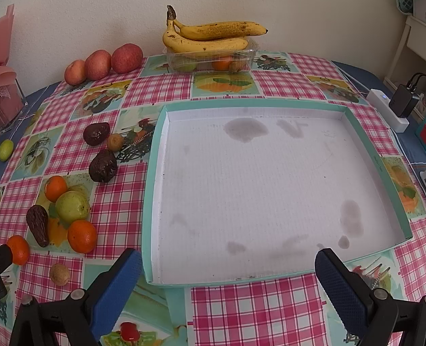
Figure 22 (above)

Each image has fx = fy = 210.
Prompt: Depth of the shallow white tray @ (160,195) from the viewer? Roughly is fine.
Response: The shallow white tray @ (160,195) appears at a camera distance of 223 mm.

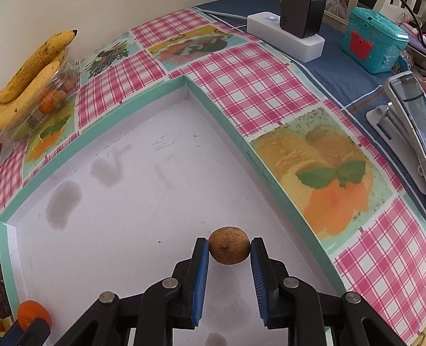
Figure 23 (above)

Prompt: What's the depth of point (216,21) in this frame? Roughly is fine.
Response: From where the picture was taken, point (216,21) is about 296 mm away.

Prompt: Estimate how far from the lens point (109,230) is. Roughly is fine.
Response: Relative to the camera, point (109,230) sits at a depth of 155 mm.

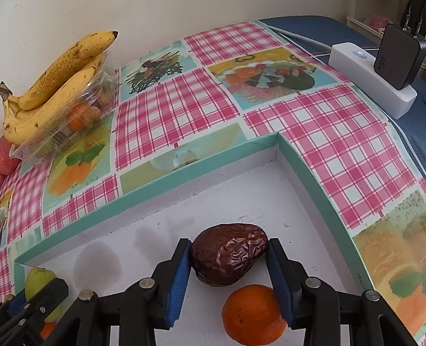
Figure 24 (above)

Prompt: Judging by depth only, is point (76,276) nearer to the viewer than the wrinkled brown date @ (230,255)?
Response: No.

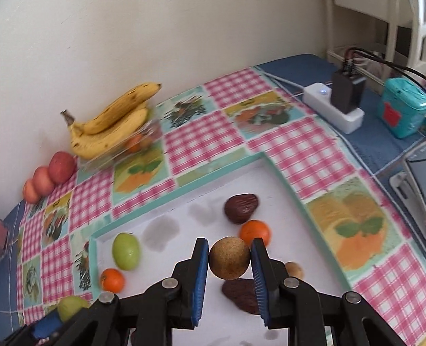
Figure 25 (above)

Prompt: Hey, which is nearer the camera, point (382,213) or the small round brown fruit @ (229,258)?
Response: Between point (382,213) and the small round brown fruit @ (229,258), the one closer to the camera is the small round brown fruit @ (229,258).

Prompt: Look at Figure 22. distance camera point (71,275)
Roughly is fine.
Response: The camera sees point (71,275) at a depth of 170 mm.

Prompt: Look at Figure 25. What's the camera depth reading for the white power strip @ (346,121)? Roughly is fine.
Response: Judging by eye, the white power strip @ (346,121) is 272 mm from the camera.

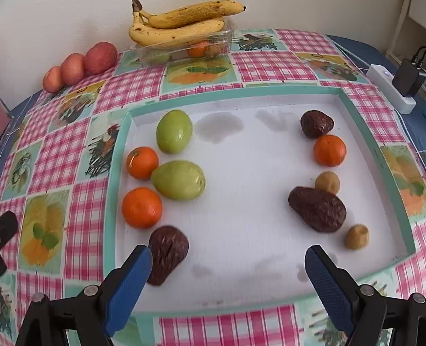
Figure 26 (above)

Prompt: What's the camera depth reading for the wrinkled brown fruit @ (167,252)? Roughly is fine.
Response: The camera's distance to the wrinkled brown fruit @ (167,252) comes out to 152 mm.

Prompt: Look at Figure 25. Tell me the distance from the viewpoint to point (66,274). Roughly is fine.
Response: The camera is separated from point (66,274) by 276 mm.

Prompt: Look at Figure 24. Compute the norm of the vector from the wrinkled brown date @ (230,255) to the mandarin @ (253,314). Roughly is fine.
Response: Between the wrinkled brown date @ (230,255) and the mandarin @ (253,314), the distance is 33 mm.

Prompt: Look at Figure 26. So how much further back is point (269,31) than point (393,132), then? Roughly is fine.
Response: How much farther point (269,31) is than point (393,132) from the camera: 170 mm.

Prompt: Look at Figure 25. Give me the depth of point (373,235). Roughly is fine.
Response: Point (373,235) sits 187 mm from the camera.

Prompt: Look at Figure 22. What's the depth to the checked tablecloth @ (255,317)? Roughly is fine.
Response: The image puts the checked tablecloth @ (255,317) at a depth of 148 mm.

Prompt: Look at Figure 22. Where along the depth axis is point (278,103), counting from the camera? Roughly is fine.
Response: The distance from the camera to point (278,103) is 284 mm.

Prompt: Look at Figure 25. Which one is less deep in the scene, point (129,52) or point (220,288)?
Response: Between point (129,52) and point (220,288), the one more in the foreground is point (220,288).

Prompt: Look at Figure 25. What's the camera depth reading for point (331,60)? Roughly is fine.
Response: Relative to the camera, point (331,60) sits at a depth of 457 mm.

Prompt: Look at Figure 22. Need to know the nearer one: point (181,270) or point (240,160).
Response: Of point (181,270) and point (240,160), nearest the camera position is point (181,270).

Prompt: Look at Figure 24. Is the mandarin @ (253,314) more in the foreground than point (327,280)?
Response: Yes.

